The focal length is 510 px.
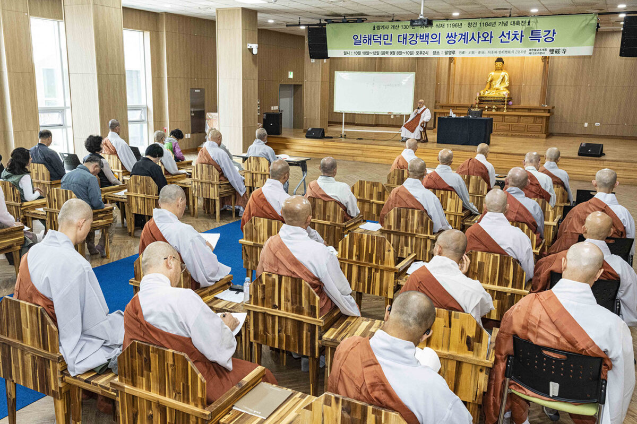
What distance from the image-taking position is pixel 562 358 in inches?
97.5

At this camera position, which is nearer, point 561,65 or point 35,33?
point 35,33

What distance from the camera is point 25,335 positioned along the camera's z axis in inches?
106

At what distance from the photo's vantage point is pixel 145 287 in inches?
92.5

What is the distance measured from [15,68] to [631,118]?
16515 mm

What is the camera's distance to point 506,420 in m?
3.14

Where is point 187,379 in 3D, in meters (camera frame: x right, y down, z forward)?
(-0.55, 0.70, 2.14)

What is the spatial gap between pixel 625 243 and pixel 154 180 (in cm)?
528

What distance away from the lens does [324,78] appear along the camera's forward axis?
52.1 ft

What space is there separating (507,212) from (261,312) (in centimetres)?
301

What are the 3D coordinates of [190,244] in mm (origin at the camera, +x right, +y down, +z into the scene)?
(-910, 231, 3625)

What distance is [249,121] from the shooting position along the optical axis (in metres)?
12.6

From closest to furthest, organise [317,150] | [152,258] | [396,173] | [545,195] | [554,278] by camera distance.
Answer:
1. [152,258]
2. [554,278]
3. [545,195]
4. [396,173]
5. [317,150]

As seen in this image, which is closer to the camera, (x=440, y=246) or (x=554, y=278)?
(x=440, y=246)

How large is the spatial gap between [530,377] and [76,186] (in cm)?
488

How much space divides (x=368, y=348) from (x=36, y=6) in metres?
11.7

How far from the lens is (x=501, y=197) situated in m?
3.88

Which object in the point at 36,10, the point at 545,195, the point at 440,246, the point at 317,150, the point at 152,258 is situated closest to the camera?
the point at 152,258

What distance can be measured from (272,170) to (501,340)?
3155 mm

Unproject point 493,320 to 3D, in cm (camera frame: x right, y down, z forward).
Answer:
(132, 82, 383)

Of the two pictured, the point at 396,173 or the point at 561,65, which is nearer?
the point at 396,173

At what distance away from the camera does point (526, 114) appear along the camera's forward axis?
1563cm

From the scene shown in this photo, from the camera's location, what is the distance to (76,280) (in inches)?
106
